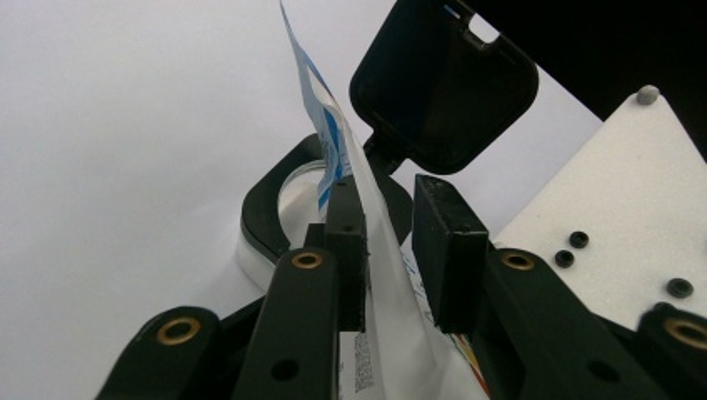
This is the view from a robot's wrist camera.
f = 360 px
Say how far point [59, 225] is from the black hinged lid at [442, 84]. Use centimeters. About 23 cm.
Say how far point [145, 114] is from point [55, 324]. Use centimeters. About 14 cm.
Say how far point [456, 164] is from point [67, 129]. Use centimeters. About 24 cm.
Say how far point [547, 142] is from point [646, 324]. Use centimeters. About 37 cm.
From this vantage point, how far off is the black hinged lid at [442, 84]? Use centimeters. About 16 cm.
